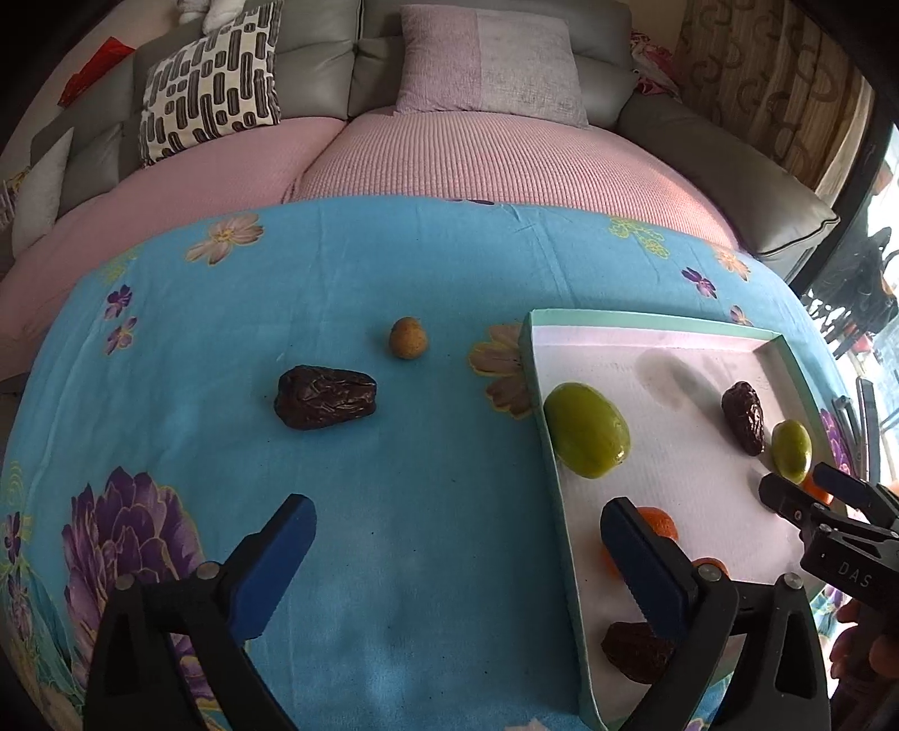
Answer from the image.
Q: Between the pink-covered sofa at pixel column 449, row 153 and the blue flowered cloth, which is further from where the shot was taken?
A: the pink-covered sofa
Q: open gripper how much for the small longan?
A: 2.3cm
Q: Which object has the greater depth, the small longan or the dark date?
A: the small longan
